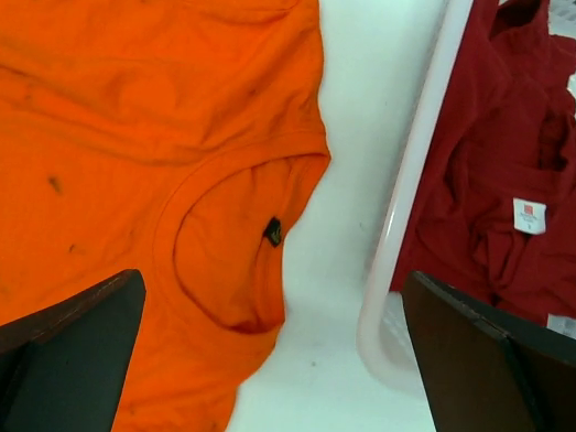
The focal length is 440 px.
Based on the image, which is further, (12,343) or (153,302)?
(153,302)

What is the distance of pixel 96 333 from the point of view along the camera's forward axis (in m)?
0.11

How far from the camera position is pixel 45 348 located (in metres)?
0.09

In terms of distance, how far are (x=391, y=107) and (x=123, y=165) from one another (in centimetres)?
21.9

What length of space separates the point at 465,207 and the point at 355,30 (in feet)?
0.55

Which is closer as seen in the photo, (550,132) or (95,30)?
(95,30)

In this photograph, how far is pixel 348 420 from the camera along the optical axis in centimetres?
36.5

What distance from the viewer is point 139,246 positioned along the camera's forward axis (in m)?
0.32

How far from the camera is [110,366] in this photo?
4.67 inches

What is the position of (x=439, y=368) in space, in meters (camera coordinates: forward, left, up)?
(0.117, -0.041, -0.041)

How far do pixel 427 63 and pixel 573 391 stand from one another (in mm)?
351

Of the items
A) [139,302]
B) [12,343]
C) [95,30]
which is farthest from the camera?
[95,30]

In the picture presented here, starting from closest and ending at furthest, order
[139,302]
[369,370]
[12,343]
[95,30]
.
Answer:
[12,343] → [139,302] → [369,370] → [95,30]

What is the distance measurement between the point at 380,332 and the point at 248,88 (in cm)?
20.2

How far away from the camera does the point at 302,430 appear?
356mm

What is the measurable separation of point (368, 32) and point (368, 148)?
0.312 ft

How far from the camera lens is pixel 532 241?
338 mm

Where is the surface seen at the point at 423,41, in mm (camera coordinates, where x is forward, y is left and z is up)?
(370, -114, 148)

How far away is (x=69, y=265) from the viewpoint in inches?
12.19

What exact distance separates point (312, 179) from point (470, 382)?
26.0 cm

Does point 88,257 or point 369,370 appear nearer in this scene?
point 369,370

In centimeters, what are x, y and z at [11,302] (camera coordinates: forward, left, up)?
(30.1, 19.8, -6.2)

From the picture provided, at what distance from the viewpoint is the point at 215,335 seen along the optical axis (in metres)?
0.33
